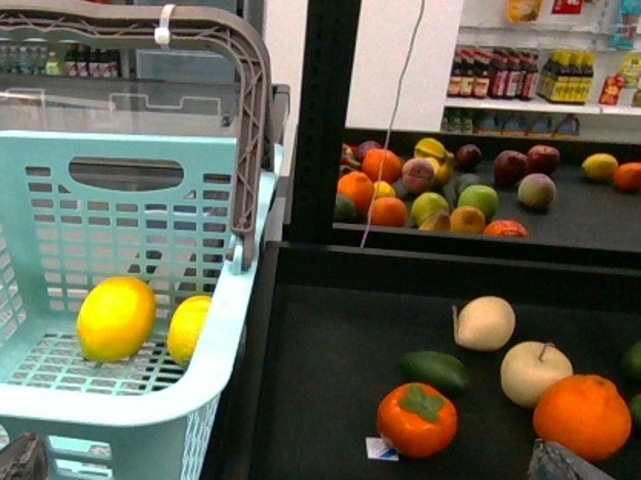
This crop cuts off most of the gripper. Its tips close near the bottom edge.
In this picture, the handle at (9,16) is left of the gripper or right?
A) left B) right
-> A
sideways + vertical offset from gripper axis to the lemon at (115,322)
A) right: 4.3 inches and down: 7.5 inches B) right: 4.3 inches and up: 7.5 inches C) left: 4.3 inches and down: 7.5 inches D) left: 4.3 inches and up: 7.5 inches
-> C
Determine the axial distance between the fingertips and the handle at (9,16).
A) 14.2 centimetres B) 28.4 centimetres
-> B
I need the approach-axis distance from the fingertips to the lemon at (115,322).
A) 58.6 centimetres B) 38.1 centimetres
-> B
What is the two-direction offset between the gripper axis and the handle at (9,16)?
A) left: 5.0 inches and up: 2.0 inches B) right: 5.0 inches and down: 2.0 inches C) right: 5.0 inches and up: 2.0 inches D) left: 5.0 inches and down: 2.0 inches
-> A
